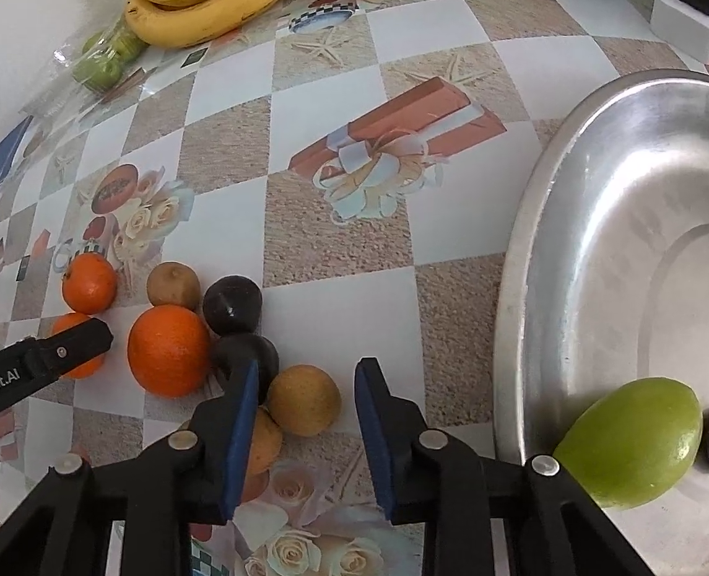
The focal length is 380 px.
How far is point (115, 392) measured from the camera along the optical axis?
173 mm

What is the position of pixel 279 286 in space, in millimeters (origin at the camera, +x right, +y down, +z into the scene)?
(-33, -1, 164)

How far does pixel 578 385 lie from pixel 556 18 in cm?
21.1

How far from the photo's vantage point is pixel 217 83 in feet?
0.752

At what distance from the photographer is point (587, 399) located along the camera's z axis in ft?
0.372

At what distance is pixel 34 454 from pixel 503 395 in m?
0.285

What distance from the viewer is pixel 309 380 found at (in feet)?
0.415

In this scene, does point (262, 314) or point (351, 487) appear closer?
point (351, 487)

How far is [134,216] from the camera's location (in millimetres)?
212

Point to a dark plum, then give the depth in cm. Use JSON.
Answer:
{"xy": [233, 305], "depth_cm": 14.6}

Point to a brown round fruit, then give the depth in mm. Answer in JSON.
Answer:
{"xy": [304, 400], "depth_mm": 124}

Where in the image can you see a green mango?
[631, 443]

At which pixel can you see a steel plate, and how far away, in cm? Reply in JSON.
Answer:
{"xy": [582, 192], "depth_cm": 12.1}

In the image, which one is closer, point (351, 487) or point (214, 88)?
point (351, 487)

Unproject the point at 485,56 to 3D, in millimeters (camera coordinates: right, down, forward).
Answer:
(76, -124, 172)

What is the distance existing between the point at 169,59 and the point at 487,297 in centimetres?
33.7

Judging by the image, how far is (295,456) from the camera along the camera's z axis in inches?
5.43

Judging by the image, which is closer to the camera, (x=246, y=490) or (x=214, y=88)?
(x=246, y=490)

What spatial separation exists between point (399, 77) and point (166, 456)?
201mm

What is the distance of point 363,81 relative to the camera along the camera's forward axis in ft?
0.621

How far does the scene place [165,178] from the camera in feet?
0.705
